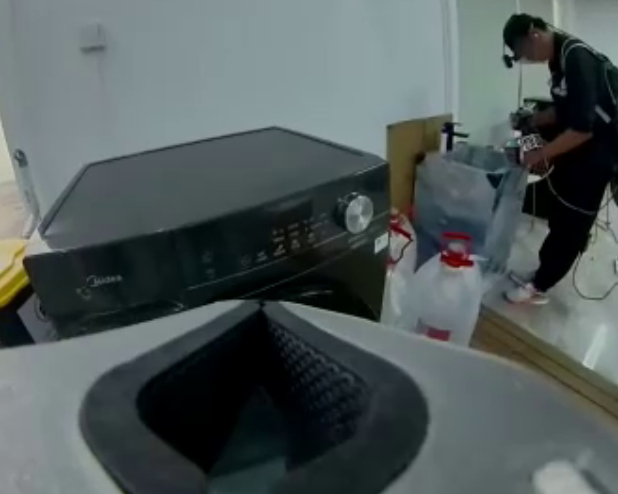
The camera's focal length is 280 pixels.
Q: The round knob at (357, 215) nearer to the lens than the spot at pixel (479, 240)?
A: yes
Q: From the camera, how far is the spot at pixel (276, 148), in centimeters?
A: I'd say 62.0 cm.
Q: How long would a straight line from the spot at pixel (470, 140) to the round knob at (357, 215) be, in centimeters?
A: Looks like 236.1 cm.
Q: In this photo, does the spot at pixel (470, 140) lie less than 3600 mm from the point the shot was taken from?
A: yes
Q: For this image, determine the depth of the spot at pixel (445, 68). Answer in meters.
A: I'd estimate 1.533 m.
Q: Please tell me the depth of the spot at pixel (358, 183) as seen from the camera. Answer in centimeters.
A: Close to 46.3 cm.
